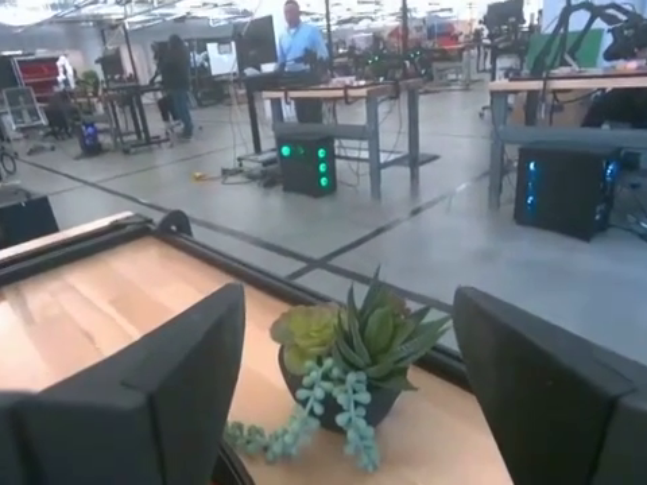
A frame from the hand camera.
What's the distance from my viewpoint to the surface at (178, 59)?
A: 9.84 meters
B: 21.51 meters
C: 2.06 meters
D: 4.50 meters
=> D: 4.50 meters
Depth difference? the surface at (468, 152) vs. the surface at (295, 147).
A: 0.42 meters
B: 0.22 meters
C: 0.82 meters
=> C: 0.82 meters
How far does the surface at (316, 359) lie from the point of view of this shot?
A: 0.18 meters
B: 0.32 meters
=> B: 0.32 meters
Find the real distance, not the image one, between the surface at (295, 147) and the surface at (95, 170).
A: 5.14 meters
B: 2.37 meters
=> B: 2.37 meters
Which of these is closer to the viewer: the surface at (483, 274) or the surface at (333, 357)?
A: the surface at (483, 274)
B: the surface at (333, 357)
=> B: the surface at (333, 357)
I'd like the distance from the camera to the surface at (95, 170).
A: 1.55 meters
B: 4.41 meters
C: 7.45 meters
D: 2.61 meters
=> B: 4.41 meters
